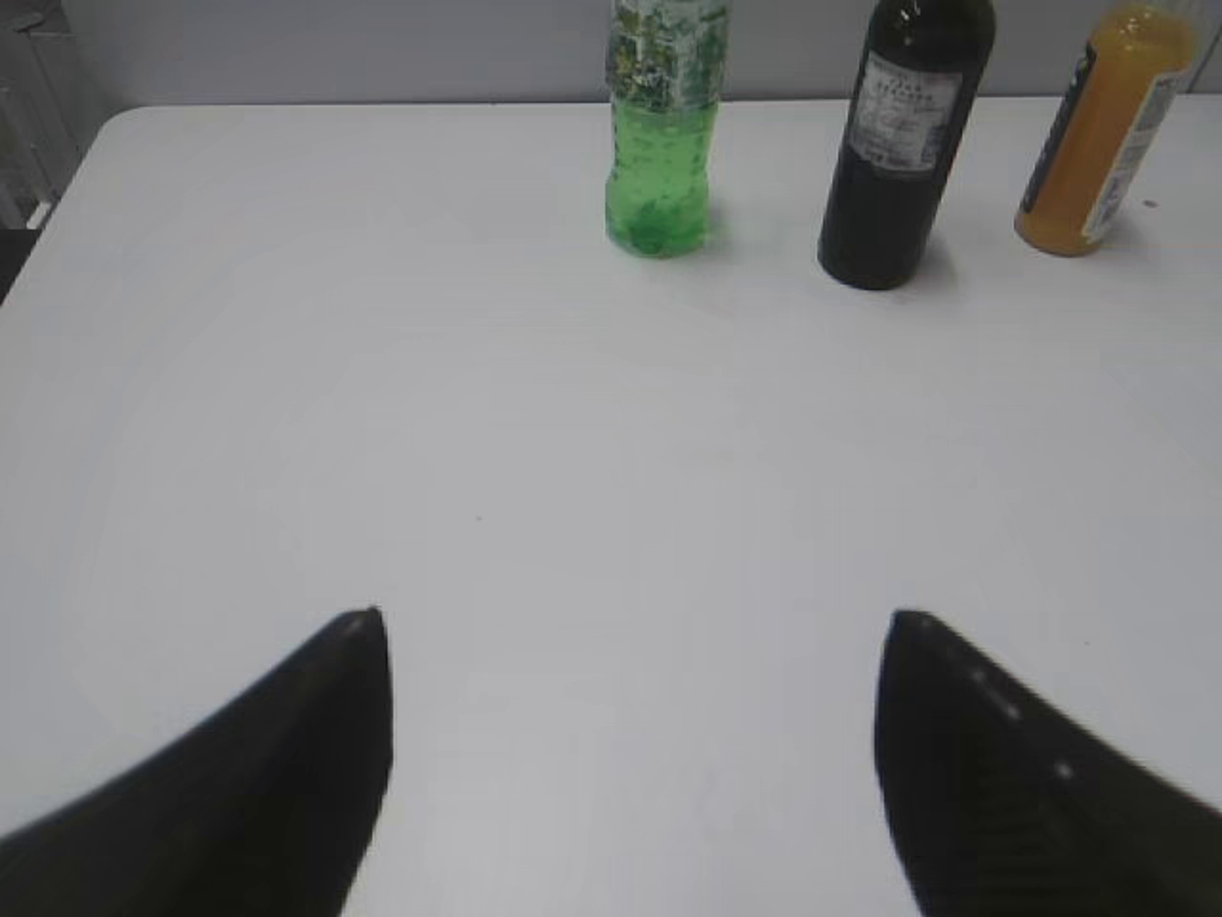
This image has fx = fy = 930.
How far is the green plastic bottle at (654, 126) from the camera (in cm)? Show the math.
Actual size: about 5.3 cm
Edge pixels: (612, 123), (713, 131)
Size in the image = sqrt((713 - 612)^2 + (131 - 123)^2) = 101 px
Depth = focal length * actual size / size in the image = 930 * 5.3 / 101 = 48.8 cm
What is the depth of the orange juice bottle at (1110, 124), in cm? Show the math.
Actual size: about 5.0 cm
Edge pixels: (1062, 100), (1150, 145)
Size in the image = sqrt((1150 - 1062)^2 + (145 - 100)^2) = 99 px
Depth = focal length * actual size / size in the image = 930 * 5.0 / 99 = 47.0 cm
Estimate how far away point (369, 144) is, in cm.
60.1
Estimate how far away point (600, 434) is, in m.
0.43
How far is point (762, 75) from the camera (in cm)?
65.7
